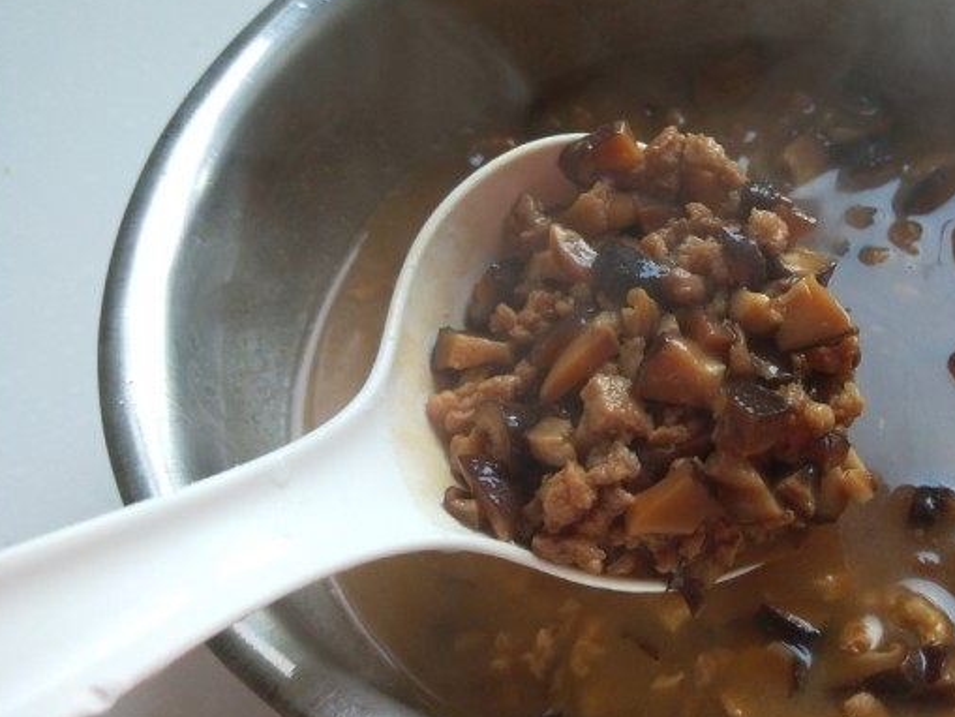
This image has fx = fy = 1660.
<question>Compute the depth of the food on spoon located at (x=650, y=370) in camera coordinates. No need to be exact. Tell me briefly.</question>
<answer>Maybe 25 centimetres.</answer>
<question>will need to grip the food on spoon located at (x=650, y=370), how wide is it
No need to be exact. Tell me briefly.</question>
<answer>Best guess: 7 centimetres.</answer>
